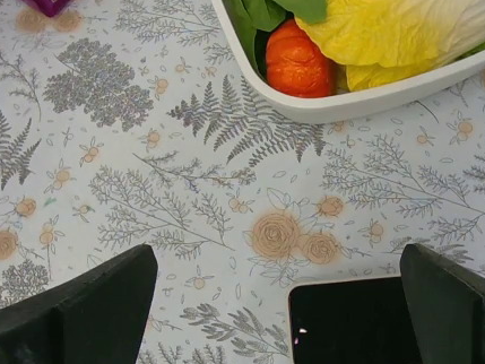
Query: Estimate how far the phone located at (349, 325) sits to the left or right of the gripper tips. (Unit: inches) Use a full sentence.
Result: The lateral move that lines the hand up with the phone located at (349, 325) is 2.3 inches right.
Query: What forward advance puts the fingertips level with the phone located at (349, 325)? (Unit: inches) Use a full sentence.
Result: For the fingertips to be even with the phone located at (349, 325), the arm must advance 2.7 inches.
